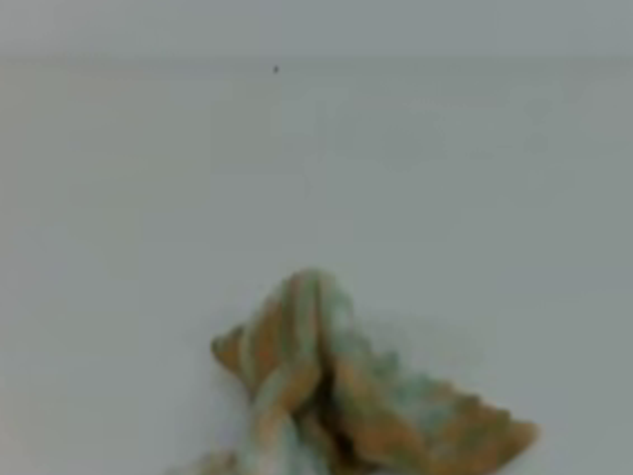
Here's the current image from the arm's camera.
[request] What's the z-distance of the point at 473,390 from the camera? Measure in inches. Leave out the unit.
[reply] 16.1
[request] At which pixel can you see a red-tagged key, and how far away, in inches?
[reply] No red-tagged key visible.
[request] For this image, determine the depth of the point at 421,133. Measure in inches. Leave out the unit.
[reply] 21.7
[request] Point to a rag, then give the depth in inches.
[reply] 298,462, 13.7 inches
